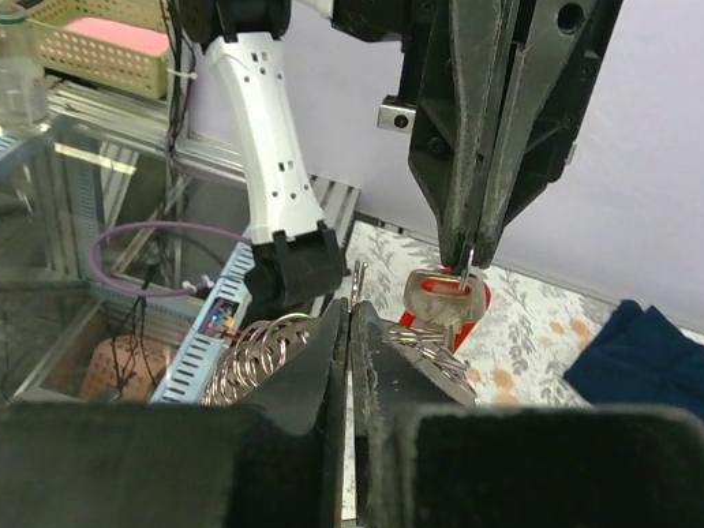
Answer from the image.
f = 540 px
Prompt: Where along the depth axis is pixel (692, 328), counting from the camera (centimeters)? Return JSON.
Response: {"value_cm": 87.9}

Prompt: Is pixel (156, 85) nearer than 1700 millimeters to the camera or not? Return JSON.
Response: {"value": true}

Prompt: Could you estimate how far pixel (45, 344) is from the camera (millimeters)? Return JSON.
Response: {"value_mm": 540}

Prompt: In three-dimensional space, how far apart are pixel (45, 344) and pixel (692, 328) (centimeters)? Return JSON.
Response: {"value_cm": 93.9}

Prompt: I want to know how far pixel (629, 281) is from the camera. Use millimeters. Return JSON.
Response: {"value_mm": 861}

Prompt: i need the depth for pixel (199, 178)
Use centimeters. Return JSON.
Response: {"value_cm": 78.8}

